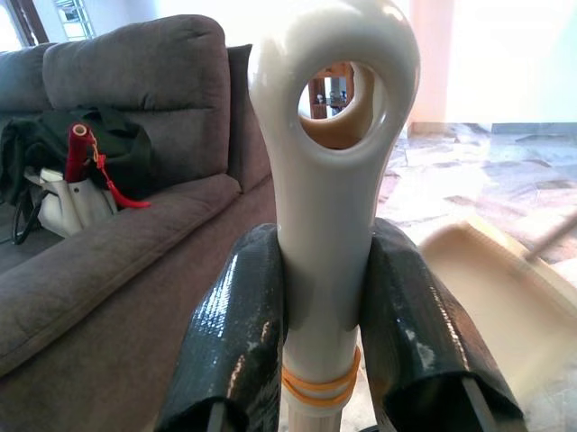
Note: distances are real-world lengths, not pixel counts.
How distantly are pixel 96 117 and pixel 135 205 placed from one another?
0.299m

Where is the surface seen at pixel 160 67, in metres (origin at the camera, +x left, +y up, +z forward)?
(0.312, 0.351, 0.878)

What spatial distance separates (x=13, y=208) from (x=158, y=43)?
0.625 meters

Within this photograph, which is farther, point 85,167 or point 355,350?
point 85,167

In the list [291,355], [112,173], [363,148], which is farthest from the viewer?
[112,173]

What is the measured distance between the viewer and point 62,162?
0.865m

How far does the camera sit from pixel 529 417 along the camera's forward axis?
0.823 meters

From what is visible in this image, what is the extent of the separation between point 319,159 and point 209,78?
897 mm

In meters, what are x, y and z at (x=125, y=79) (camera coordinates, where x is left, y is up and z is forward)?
(0.421, 0.343, 0.932)

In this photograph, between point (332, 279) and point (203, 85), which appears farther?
point (203, 85)

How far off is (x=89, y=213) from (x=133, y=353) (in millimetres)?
353

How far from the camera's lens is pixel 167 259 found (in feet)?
2.639

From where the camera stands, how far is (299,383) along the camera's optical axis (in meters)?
0.099

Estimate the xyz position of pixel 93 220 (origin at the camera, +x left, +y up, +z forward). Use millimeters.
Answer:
(478, -16, 885)

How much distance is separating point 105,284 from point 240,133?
0.502 metres

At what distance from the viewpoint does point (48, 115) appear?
880 mm

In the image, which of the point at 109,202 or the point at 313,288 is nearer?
the point at 313,288

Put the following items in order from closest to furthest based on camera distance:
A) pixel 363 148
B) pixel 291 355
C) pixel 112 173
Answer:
pixel 363 148, pixel 291 355, pixel 112 173

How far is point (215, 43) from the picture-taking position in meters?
0.887

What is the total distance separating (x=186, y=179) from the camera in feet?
3.010

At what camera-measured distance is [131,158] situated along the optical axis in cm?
82.3

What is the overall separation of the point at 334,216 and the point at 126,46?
103.2cm

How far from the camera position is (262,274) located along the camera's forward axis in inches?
2.76
